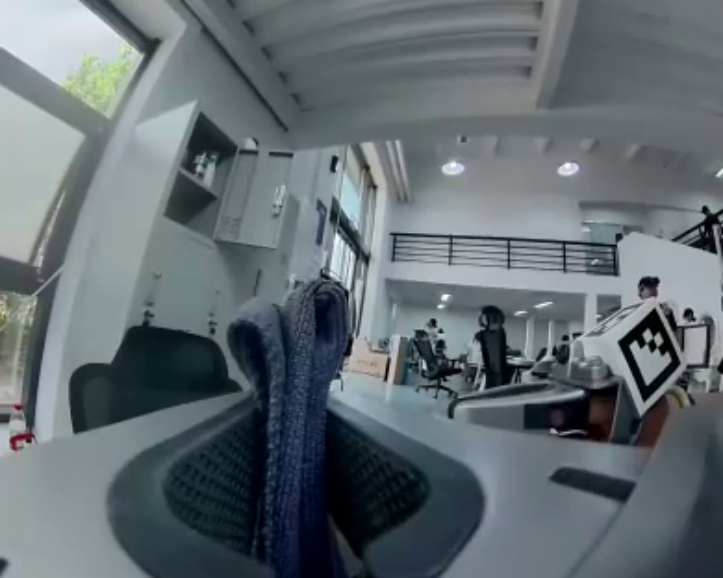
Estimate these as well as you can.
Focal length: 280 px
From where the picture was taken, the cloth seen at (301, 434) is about 8 cm away.
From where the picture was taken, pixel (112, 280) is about 68 cm away.
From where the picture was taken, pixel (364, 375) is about 562 cm away.
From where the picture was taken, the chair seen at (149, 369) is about 64 cm away.
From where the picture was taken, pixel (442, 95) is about 184 cm away.
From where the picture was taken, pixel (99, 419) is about 52 cm away.
